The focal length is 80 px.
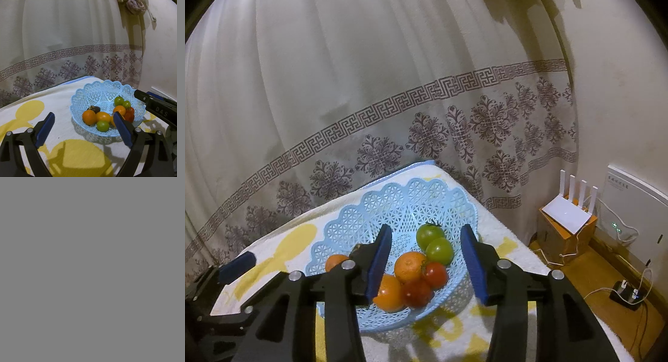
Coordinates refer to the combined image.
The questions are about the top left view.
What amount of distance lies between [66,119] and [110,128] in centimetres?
13.2

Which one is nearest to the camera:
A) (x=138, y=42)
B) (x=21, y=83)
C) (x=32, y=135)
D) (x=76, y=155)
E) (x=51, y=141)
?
(x=32, y=135)

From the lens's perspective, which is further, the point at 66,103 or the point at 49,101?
the point at 49,101

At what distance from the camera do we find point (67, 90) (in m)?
0.36

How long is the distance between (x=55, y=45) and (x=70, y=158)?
0.48 metres

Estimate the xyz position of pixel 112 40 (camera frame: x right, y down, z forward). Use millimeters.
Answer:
(159, -311, 464)

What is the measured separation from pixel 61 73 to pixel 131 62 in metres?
0.73

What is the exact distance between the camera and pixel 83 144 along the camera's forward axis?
169mm

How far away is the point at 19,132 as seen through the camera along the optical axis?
177 mm

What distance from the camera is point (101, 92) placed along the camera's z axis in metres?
0.31

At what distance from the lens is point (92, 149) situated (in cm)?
15.5

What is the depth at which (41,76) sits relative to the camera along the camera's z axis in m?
0.40

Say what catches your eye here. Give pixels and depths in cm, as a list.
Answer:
- white cloth [51,103]: 30.8 cm
- pale blue lattice basket [106,94]: 30.5 cm
- patterned curtain [57,41]: 37.2 cm

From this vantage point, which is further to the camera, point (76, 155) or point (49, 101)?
point (49, 101)

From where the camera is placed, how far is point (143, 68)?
76.1 centimetres

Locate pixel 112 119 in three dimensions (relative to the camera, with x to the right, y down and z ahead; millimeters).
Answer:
(59, 76, 190)

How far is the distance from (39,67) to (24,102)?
0.637 feet

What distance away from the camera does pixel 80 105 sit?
9.81 inches
